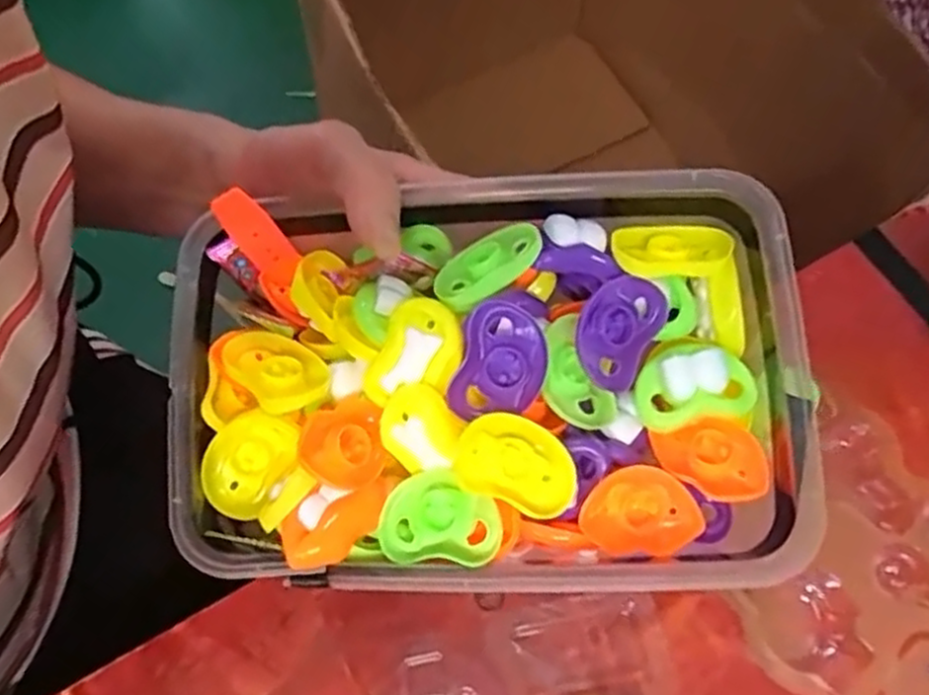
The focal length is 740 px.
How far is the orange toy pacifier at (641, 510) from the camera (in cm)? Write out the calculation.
Endpoints: (577, 518), (704, 519)
Real size ≈ 4.6 cm
Apparent size = sqrt((704 - 577)^2 + (519 - 518)^2) = 127 px
Distance from the camera = focal length * real size / apparent size = 740 * 4.6 / 127 = 26.8 cm
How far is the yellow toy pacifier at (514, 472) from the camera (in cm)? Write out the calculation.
Endpoints: (457, 440), (576, 495)
Real size ≈ 4.7 cm
Apparent size = sqrt((576 - 457)^2 + (495 - 440)^2) = 131 px
Distance from the camera = focal length * real size / apparent size = 740 * 4.7 / 131 = 26.5 cm
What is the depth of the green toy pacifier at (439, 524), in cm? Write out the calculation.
Endpoints: (374, 532), (502, 532)
Real size ≈ 4.8 cm
Apparent size = 502 - 374 = 128 px
Distance from the camera = focal length * real size / apparent size = 740 * 4.8 / 128 = 27.8 cm
